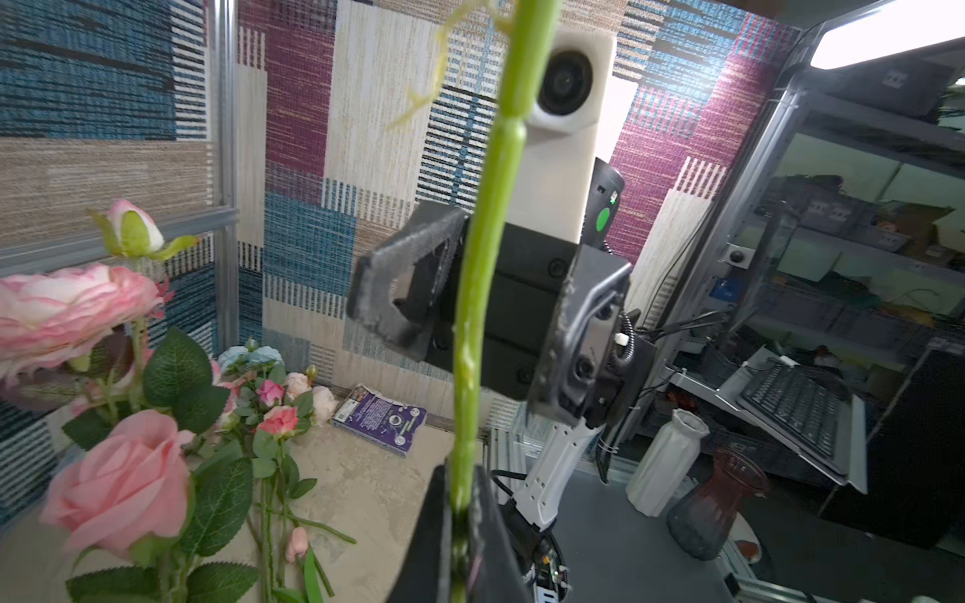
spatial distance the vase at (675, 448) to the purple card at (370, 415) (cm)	68.9
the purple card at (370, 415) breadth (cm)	10.8
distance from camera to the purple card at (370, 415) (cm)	81.4
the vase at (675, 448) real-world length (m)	0.245
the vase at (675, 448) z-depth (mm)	726
